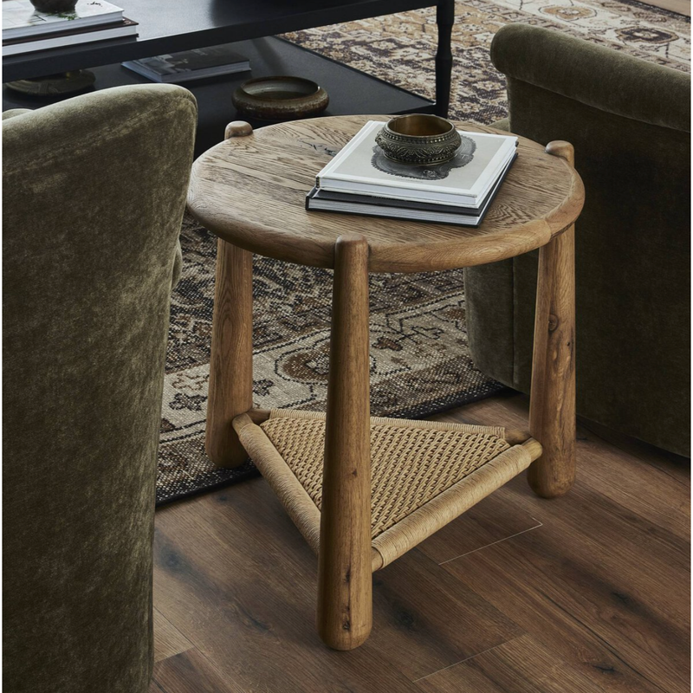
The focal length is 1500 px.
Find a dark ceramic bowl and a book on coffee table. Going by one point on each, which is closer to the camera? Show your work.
Dark ceramic bowl: pixel (280, 98), depth ≈ 345.8 cm
Book on coffee table: pixel (403, 206), depth ≈ 197.8 cm
Depths: 197.8 < 345.8
Answer: book on coffee table
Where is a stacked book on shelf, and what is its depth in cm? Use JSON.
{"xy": [415, 183], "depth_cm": 198.2}
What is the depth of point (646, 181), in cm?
222.8
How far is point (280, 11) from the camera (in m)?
3.291
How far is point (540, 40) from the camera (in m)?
2.235
